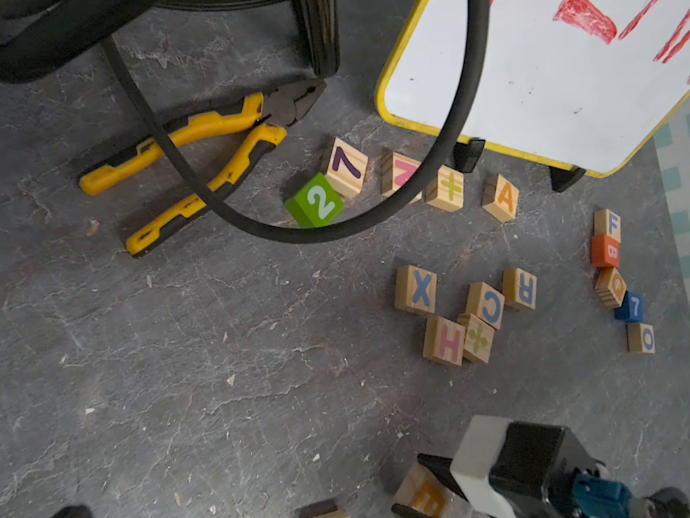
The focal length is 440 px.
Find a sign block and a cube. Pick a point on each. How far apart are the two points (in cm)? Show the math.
Sign block: pixel (347, 162), depth ≈ 31.4 cm
Cube: pixel (316, 203), depth ≈ 29.5 cm
Offset in the image plane ≈ 3.8 cm
Depth offset = 31.4 - 29.5 = 1.9 cm
Straight-line distance = sqrt(offset in the image plane^2 + depth offset^2) = sqrt(3.8^2 + 1.9^2) = 4.2 cm
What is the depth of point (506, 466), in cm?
19.1
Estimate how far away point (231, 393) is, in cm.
26.3
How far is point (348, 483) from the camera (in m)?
0.294
